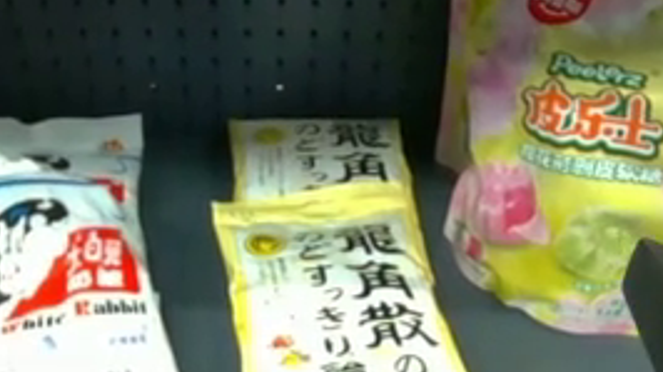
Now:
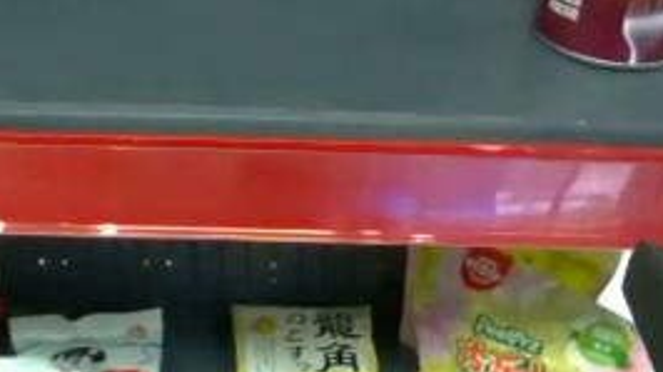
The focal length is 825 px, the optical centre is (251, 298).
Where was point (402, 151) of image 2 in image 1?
out of view
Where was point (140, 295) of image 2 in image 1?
[115, 105]
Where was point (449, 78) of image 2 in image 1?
out of view
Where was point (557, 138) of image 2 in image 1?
out of view
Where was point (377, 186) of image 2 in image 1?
out of view
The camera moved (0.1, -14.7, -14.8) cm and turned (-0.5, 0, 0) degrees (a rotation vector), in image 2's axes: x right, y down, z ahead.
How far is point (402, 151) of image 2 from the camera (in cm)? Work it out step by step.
Same point in image 1: out of view, so can't triangulate
Estimated depth ≈ 30.0 cm
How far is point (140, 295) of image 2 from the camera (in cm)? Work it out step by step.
Same point in image 1: (115, 105)
Lens distortion: small
With the camera's turn undone = (115, 105) rotated by (0.5, 0, 0) degrees = (115, 97)
Parallax in y = 97 - 295 = -198 px
Pixels from centre = 97 - 298 = -201 px
Depth = (focal length · move down - pixels from centre · move ahead) / parallax = (825 · (-14.7) - (-201) · (-14.8)) / (-198) = (-12127.5 - 2974.8) / (-198) = -15102.3 / (-198) = 76.3 cm
